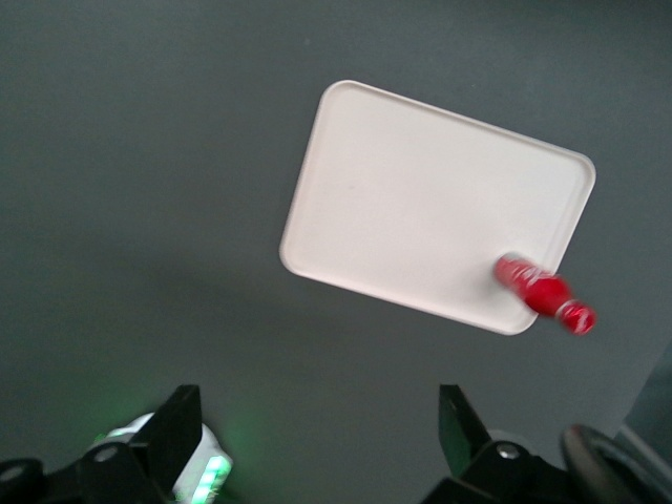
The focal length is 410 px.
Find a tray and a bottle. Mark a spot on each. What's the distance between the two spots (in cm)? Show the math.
Tray: pixel (421, 198), depth ≈ 54.1 cm
Bottle: pixel (543, 296), depth ≈ 41.9 cm
Gap in the image plane ≈ 15.6 cm
Depth gap = 54.1 - 41.9 = 12.2 cm
Straight-line distance = √(gap in the image plane² + depth gap²) = √(15.6² + 12.2²) = 19.8 cm
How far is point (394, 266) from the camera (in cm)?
56.6
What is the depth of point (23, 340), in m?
0.587
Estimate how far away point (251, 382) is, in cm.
60.6
